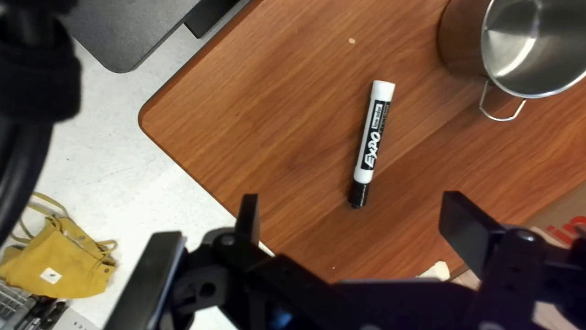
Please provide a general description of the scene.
The photo looks down at a brown wood-grain surface holding a white and black marker and a metal vessel with a wire handle. A yellow bag is visible beyond the surface, against a pale floor. Dark parts of a gripper occupy the lower portion of the view.
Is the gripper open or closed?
It is open.
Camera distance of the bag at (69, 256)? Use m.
~1.10 metres
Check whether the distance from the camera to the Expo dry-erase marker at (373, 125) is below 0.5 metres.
Yep
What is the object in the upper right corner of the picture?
It is a shiny metal cup or pot with a wire handle.
